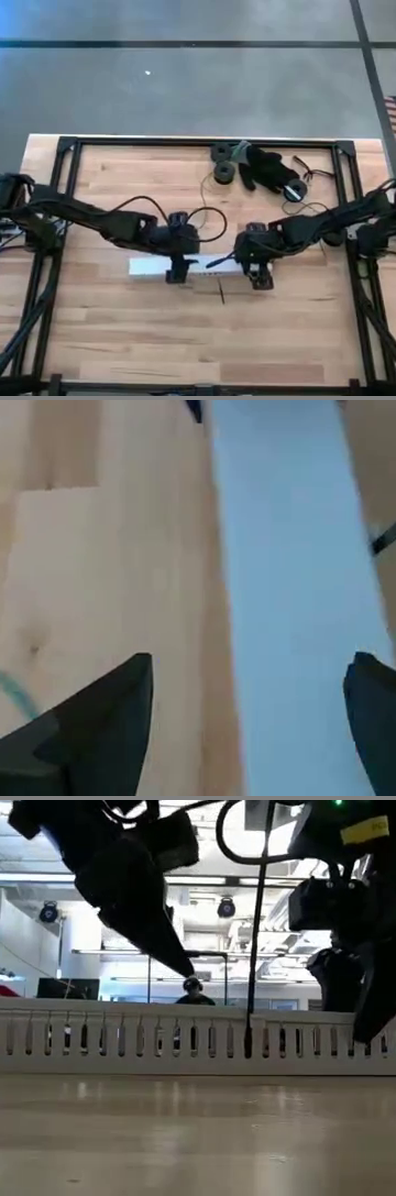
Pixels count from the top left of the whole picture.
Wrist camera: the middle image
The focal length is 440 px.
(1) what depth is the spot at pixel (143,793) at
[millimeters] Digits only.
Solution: 190
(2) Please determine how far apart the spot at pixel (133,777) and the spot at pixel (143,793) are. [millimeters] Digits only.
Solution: 113
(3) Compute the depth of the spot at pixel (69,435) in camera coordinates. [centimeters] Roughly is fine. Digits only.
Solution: 26
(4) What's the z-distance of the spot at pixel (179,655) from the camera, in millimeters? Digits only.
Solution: 207
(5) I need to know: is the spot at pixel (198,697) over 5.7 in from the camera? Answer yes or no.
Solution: Yes.
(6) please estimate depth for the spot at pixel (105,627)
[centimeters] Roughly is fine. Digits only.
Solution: 22
